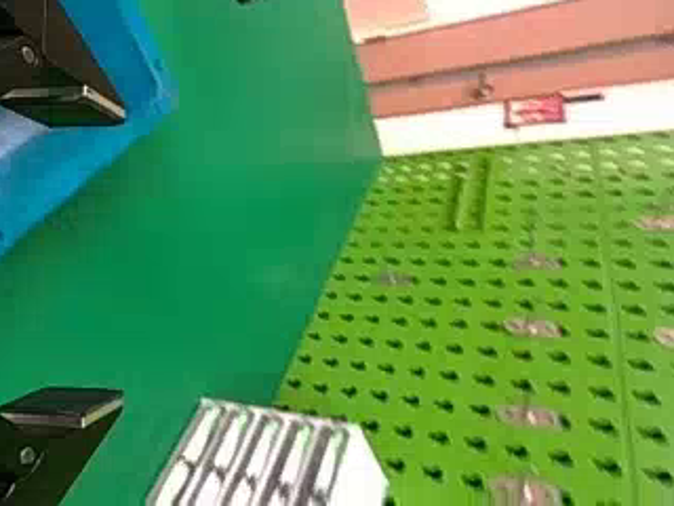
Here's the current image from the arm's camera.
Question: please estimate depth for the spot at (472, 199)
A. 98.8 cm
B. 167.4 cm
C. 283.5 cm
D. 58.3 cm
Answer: A. 98.8 cm

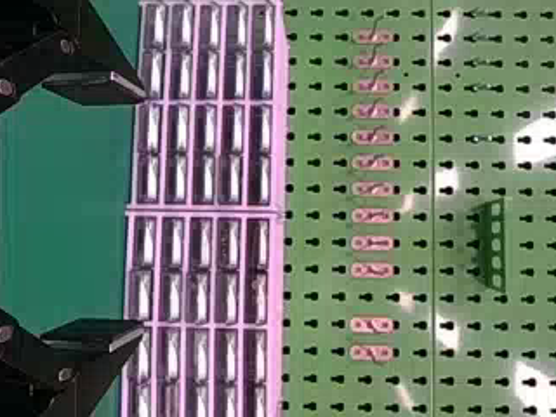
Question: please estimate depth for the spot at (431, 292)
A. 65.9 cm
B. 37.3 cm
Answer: A. 65.9 cm

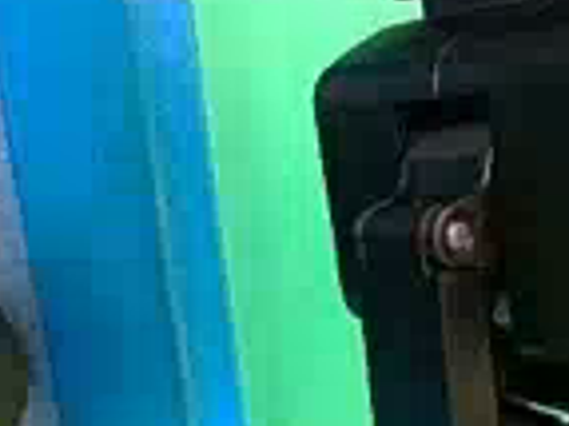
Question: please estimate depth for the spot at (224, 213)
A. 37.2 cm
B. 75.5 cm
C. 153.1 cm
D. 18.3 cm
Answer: A. 37.2 cm

